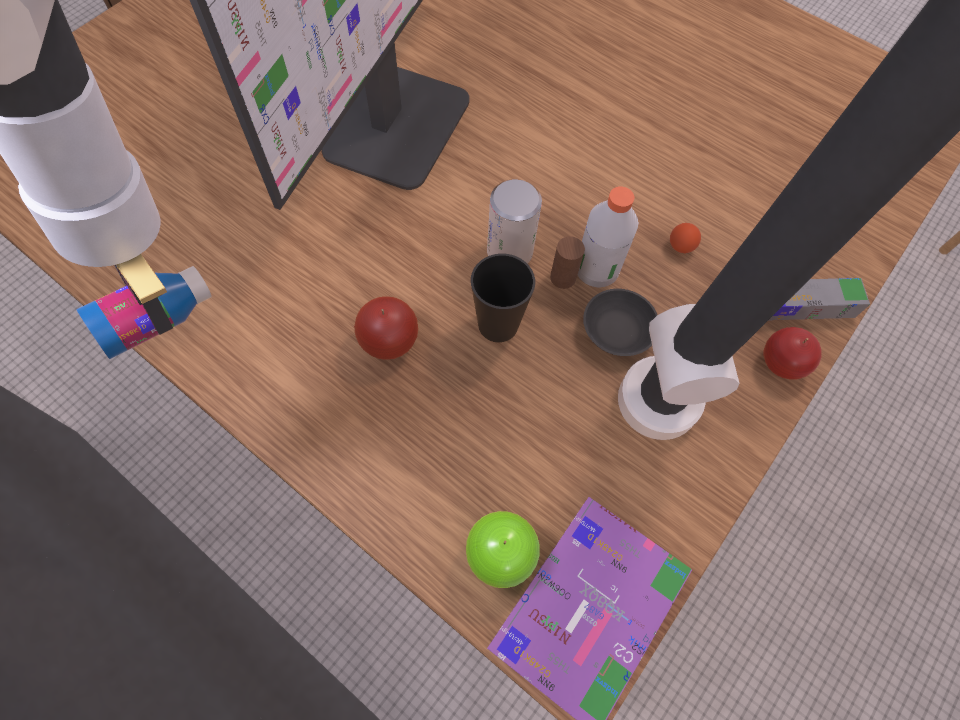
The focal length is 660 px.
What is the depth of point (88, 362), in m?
1.81
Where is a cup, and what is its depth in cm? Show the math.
Pixel: (501, 290)
Edges: (498, 254), (512, 337)
Span in pixels = √((512 - 498)² + (337 - 254)²) = 84 px
Actual span ≈ 11.0 cm
Distance from the camera = focal length × actual span / span in pixels = 660 × 11.0 / 84 = 86.4 cm
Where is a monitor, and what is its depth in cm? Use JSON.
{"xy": [317, 79], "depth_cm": 75.8}
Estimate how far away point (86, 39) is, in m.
1.11
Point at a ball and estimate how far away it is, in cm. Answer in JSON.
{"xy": [685, 238], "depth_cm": 92.1}
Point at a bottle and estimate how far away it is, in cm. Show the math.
Pixel: (608, 238)
Edges: (585, 228), (630, 244)
Span in pixels = √((630 - 585)² + (244 - 228)²) = 48 px
Actual span ≈ 6.0 cm
Distance from the camera = focal length × actual span / span in pixels = 660 × 6.0 / 48 = 82.5 cm
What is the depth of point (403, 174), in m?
0.99
